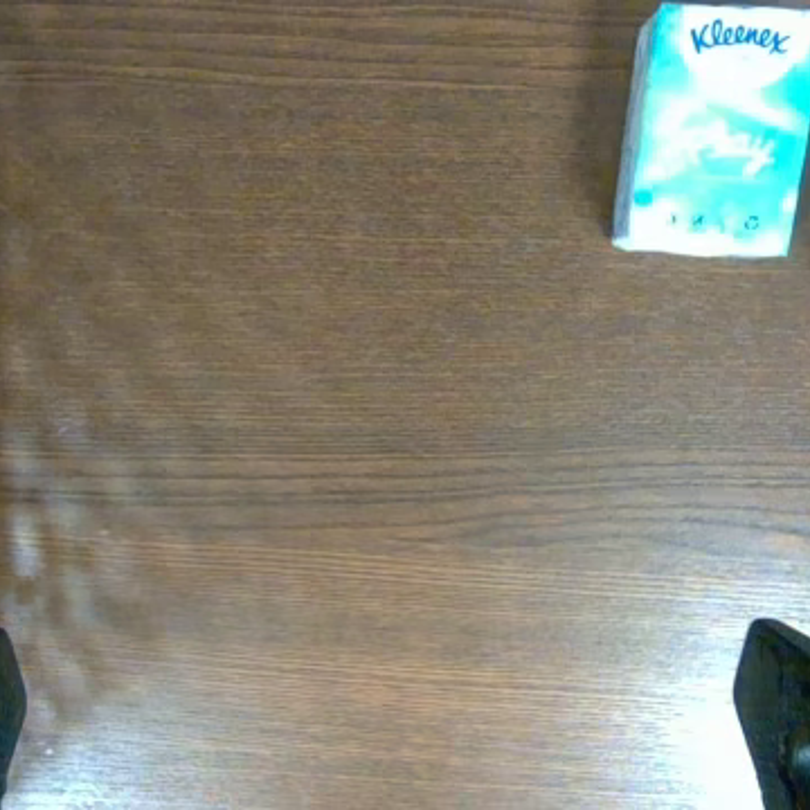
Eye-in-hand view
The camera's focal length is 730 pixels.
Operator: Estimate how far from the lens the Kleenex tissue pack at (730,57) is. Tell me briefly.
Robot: That's 8.9 in.
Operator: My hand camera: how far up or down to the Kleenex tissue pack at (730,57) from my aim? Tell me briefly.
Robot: Go 2.8 in up.
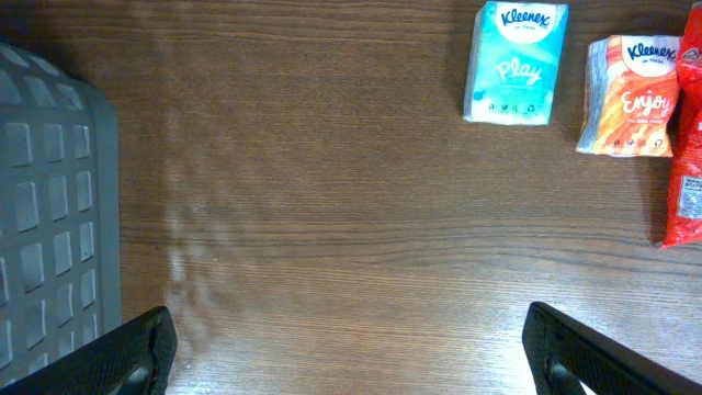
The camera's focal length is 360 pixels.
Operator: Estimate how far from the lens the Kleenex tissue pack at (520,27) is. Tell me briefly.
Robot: That's 8.9 in.
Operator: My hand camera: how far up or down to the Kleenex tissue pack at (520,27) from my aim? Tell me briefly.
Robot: Go 2.8 in up.
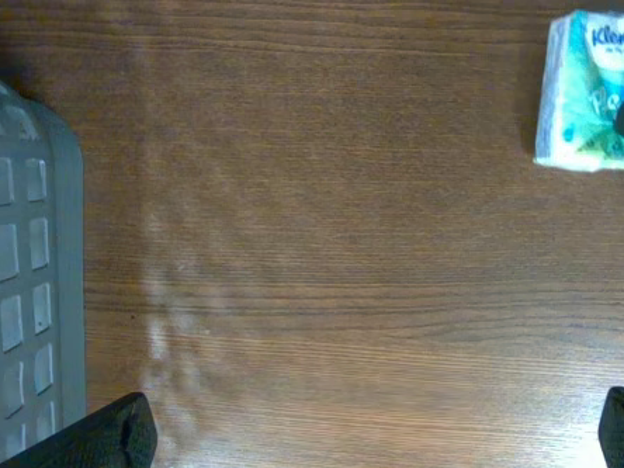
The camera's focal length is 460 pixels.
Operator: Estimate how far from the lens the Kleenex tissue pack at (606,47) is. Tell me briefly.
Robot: That's 8.9 in.
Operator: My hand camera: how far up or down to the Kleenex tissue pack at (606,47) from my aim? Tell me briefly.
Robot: Go 2.6 in up.
